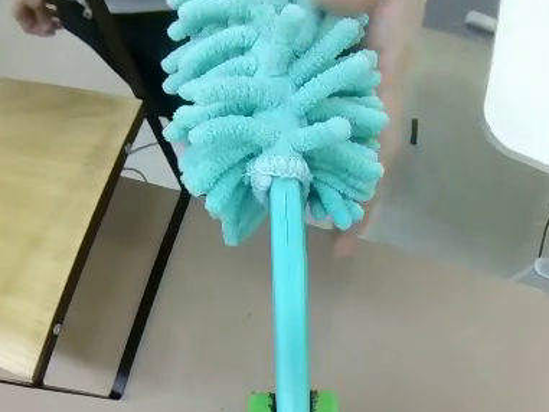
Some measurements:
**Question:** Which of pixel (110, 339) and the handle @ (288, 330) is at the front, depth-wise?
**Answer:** Closer: the handle @ (288, 330)

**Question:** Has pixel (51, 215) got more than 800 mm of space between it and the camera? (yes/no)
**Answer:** no

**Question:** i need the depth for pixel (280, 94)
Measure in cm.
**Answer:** Pixel (280, 94) sits about 15.1 cm away.

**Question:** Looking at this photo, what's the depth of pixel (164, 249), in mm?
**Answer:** The depth is 486 mm.

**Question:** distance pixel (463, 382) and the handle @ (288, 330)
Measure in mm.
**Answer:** About 331 mm apart.

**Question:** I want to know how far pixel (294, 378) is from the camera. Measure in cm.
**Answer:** I'd say 13.2 cm.

